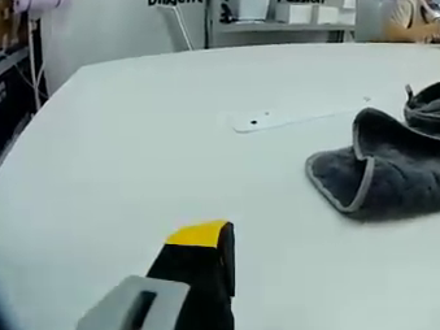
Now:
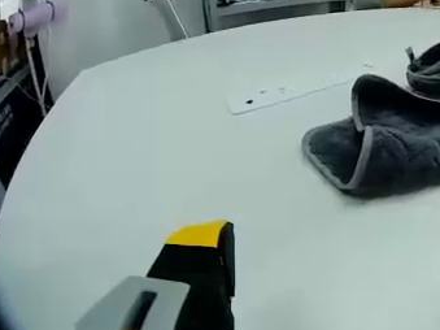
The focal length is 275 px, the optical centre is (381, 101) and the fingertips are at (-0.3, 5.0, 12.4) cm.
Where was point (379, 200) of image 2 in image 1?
[377, 224]
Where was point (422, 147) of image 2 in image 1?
[418, 178]
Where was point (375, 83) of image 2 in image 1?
[376, 117]
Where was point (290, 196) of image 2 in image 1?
[292, 214]
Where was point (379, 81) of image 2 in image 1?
[380, 115]
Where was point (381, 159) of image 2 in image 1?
[381, 187]
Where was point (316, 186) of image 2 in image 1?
[317, 207]
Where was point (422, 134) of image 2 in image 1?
[418, 166]
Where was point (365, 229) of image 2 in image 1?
[363, 250]
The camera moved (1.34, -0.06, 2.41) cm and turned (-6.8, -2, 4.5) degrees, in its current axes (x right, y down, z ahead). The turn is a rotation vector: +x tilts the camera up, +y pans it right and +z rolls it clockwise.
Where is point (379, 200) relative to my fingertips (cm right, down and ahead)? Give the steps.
Same point in image 1: (377, 224)
Lens distortion: large, but it mostly cancels out here
Corrected for the turn = (377, 224) rotated by (6.8, 2, -4.5) degrees = (395, 186)
Shift in x = 395 − 379 = 16 px
Pixels from centre = 395 − 381 = 14 px
Depth = (focal length × move right − pixels from centre × move ahead) / shift = (275 × 1.34 − 14 × 2.41) / 16 = (368.5 − 33.74) / 16 = 334.76 / 16 = 20.9 cm
Right of the camera ≈ -0.1 cm
Down from the camera ≈ 7.9 cm
From the fingertips = (right, down, depth) − fingertips = (-0.1, 7.9, 20.9) − (-0.3, 5.0, 12.4) = (0.2, 2.9, 8.5) cm
Would the fingertips close on that exact spot? no
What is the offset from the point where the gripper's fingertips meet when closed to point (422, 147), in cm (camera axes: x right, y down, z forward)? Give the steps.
Same point in image 1: (418, 178)
Lens distortion: small
Corrected for the turn = (418, 178) rotated by (6.8, 2, -4.5) degrees = (431, 141)
Shift in x = 431 − 422 = 9 px, too small to triangulate
Estimated depth ≈ 23.1 cm
Right of the camera = (x − centre x) × depth / focal length = (422 − 381) × 23.1 / 275 = 3.4 cm
Down from the camera = (y − centre y) × depth / focal length = (147 − 101) × 23.1 / 275 = 3.9 cm
From the fingertips = (right, down, depth) − fingertips = (3.4, 3.9, 23.1) − (-0.3, 5.0, 12.4) = (3.7, -1.1, 10.7) cm
Would the fingertips close on that exact spot? no
